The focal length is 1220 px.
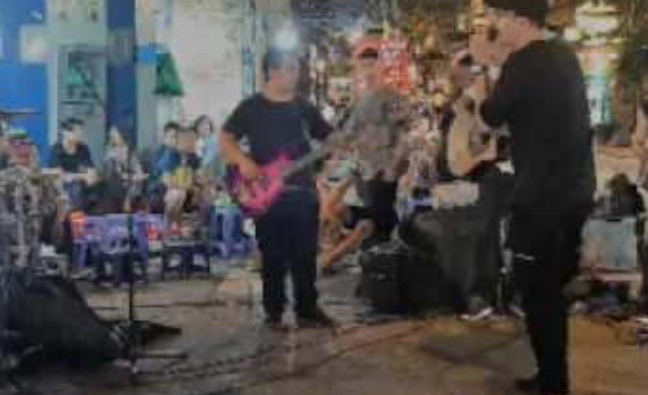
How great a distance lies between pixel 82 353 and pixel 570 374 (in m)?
2.83

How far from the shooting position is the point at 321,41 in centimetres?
2896

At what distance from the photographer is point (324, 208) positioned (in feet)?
38.3

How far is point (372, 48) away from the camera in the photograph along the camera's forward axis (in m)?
11.6

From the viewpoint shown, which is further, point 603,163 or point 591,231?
point 603,163

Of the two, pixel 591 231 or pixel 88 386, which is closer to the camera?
pixel 88 386

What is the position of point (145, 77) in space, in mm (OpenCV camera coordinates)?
(-2261, -1524, 15491)

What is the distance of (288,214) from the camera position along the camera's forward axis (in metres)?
8.44

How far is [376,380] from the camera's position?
7006 millimetres

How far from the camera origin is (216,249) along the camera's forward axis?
470 inches

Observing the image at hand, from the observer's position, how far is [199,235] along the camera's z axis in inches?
444

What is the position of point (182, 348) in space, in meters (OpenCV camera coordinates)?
(-0.91, 0.97, 7.96)

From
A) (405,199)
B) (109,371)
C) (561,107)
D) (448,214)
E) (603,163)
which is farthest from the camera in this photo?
(603,163)

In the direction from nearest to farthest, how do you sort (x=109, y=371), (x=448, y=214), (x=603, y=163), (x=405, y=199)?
(x=109, y=371)
(x=448, y=214)
(x=405, y=199)
(x=603, y=163)

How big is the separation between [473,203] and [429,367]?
197 centimetres

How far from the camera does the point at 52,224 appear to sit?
34.0ft

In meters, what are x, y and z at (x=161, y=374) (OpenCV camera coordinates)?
(-0.95, 1.03, 7.21)

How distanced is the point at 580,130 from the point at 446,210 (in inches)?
113

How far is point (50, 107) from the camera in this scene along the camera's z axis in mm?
14902

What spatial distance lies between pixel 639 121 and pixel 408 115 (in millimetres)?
2415

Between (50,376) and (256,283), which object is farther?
(256,283)

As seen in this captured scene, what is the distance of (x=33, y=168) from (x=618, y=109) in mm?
29889

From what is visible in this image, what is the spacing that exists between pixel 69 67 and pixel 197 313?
6698mm
